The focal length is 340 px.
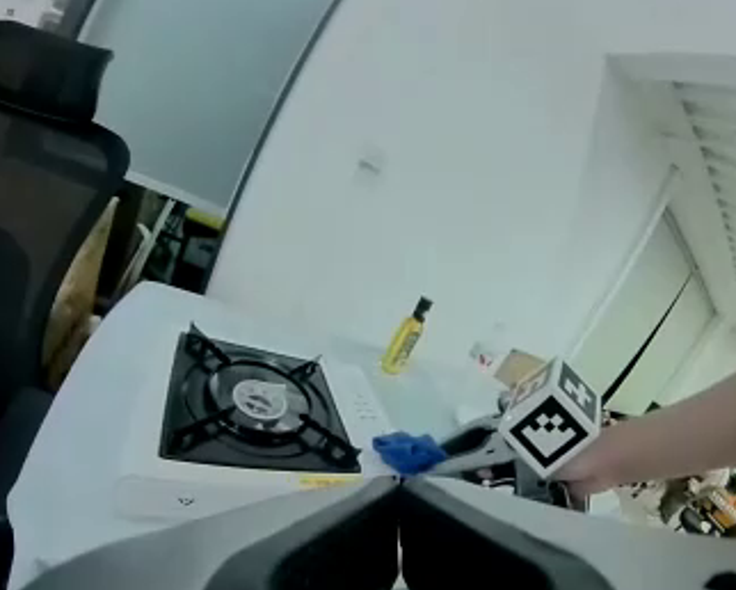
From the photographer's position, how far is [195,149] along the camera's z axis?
1.35m

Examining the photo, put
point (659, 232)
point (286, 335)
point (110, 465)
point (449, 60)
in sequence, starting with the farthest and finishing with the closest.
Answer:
point (659, 232) > point (449, 60) > point (286, 335) > point (110, 465)

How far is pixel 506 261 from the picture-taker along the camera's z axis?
167.9cm

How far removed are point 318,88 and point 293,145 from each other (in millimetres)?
217

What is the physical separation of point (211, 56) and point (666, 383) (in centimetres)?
583.3

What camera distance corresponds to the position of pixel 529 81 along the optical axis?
131.0 cm

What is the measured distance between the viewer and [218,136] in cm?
135.0

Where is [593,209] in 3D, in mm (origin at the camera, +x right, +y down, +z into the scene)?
(1297, -516, 1745)

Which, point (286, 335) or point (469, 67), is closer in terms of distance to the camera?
point (286, 335)

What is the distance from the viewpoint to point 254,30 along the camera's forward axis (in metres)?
1.21

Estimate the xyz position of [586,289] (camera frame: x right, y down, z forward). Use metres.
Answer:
(1.432, -0.051, 2.015)

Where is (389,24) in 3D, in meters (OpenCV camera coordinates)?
(0.062, -0.980, 1.072)

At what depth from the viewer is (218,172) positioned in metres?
1.41

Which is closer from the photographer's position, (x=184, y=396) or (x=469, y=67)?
(x=184, y=396)

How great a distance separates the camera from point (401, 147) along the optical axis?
1283 millimetres

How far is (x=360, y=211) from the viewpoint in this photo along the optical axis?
1335 millimetres

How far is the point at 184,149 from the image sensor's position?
1.33m

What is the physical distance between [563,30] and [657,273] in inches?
95.25

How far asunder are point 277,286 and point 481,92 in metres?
1.15

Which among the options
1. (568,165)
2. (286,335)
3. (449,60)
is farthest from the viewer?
(568,165)

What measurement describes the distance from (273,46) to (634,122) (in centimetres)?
196.9

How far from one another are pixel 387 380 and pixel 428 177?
924 mm

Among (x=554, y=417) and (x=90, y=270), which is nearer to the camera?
(x=554, y=417)
